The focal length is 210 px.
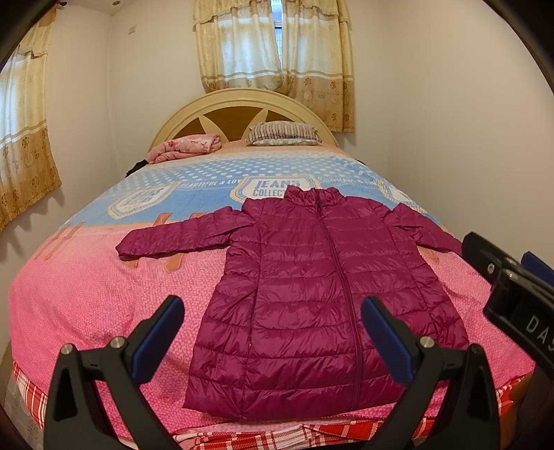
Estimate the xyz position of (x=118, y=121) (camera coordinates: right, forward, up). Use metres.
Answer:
(-1.682, 1.643, 1.271)

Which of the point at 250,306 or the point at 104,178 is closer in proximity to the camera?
the point at 250,306

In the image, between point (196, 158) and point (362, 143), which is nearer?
point (196, 158)

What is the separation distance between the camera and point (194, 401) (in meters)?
0.201

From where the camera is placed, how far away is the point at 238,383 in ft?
0.745

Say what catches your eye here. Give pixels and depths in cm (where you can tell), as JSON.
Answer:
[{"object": "folded pink blanket", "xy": [187, 146], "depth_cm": 138.8}, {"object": "striped pillow", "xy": [282, 134], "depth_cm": 159.6}, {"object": "bed", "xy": [86, 294]}, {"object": "magenta quilted puffer jacket", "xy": [311, 283], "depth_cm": 34.2}, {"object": "cream headboard", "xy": [239, 111], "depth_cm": 172.0}]

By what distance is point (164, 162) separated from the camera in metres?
1.374

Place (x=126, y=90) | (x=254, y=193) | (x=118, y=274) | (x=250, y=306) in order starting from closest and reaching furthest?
(x=250, y=306) → (x=118, y=274) → (x=254, y=193) → (x=126, y=90)

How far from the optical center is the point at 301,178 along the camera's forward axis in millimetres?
863

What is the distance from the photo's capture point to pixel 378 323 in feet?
0.281

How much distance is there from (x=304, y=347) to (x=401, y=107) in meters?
2.278

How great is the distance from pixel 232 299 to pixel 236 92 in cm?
194.9

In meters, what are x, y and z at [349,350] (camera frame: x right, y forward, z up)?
(0.106, 0.244, -0.154)

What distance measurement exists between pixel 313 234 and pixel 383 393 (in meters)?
0.352

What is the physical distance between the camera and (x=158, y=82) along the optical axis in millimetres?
1506

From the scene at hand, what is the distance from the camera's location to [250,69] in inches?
60.70

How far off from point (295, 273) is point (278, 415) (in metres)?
0.236

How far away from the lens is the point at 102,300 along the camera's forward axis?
0.316 meters
